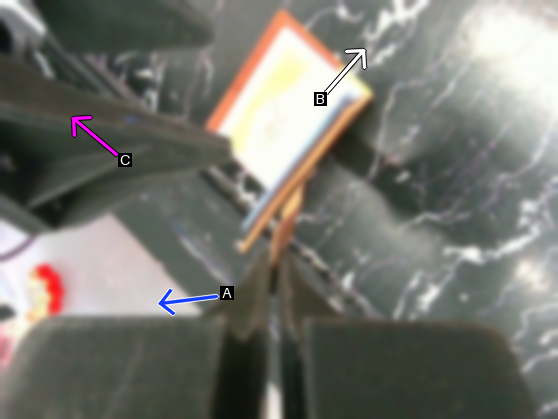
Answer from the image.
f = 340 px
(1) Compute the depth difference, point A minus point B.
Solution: 6.7 inches
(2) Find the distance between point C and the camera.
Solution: 3.9 inches
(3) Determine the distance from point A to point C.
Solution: 12.4 inches
